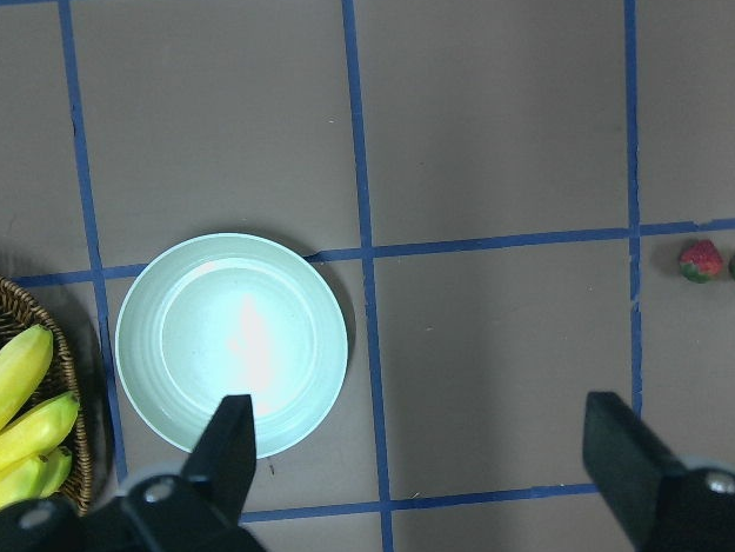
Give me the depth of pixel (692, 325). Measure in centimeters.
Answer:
I'd estimate 49.5 centimeters.
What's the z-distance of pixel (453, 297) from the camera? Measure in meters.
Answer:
Maybe 0.491 meters.
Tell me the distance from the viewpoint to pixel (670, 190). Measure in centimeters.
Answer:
Roughly 48.0 centimeters.
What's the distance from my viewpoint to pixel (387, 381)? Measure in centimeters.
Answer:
Roughly 50.0 centimeters from the viewpoint.
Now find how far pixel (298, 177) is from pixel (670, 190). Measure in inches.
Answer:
approx 12.9 inches
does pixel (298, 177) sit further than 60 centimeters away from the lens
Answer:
No
